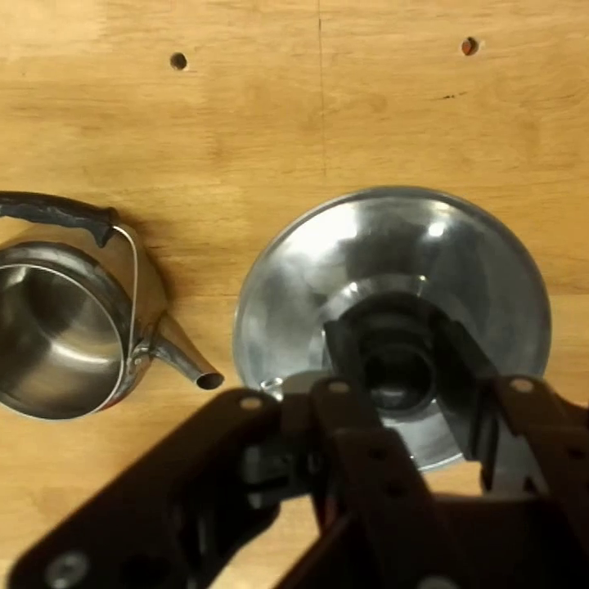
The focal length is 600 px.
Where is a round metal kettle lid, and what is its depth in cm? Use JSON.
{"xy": [396, 238], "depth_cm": 17.1}
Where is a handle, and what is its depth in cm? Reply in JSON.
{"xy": [36, 207], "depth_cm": 31.0}
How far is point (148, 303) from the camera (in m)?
0.35
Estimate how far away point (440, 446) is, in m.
0.19
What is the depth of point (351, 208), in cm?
17.2
